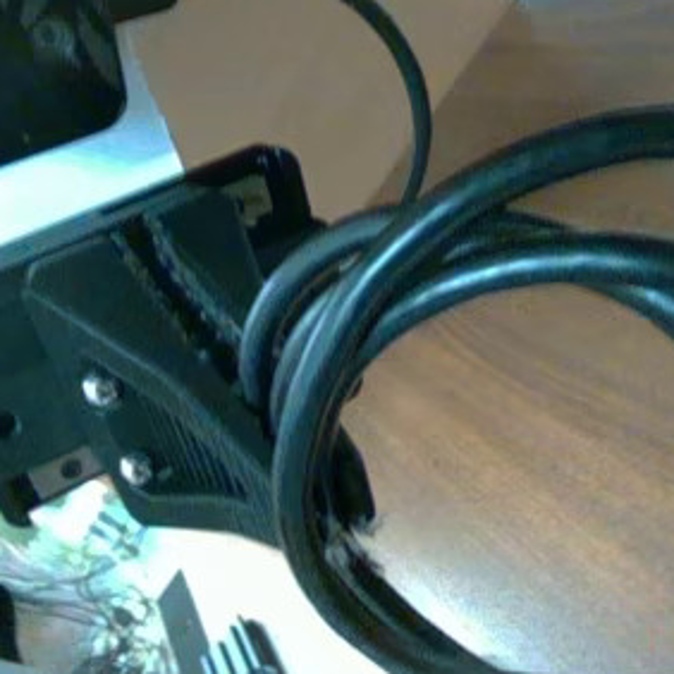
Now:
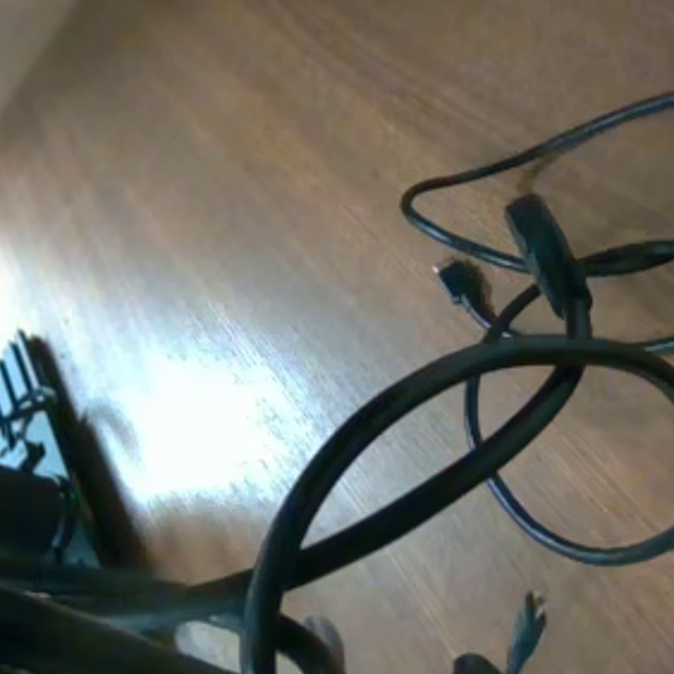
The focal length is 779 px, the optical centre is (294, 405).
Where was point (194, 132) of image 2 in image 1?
[385, 438]
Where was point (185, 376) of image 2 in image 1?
hidden
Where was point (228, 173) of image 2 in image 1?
[418, 471]
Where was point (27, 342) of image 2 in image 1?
[245, 625]
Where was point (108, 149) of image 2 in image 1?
hidden
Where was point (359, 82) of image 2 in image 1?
[528, 393]
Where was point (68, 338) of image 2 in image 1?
[280, 620]
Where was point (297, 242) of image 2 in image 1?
[490, 529]
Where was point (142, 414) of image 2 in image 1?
out of view
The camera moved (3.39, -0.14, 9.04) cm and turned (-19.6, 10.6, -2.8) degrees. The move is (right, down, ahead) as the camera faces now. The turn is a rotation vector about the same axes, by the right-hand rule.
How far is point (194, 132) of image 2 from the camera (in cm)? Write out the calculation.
In image 1: (385, 438)
Lens distortion: small
With the camera's turn undone = (385, 438) rotated by (19.6, -10.6, 2.8) degrees = (245, 165)
Shift in x = 245 − 194 = 51 px
Pixels from centre = 245 − 294 = -49 px
Depth = (focal length × move right − pixels from centre × move ahead) / shift = (779 × 3.39 − (-49) × 9.04) / 51 = (2640.81 − (-442.96)) / 51 = 3083.77 / 51 = 60.5 cm
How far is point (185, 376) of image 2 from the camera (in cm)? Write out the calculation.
In image 1: hidden, so can't triangulate
Estimated depth ≈ 52.9 cm
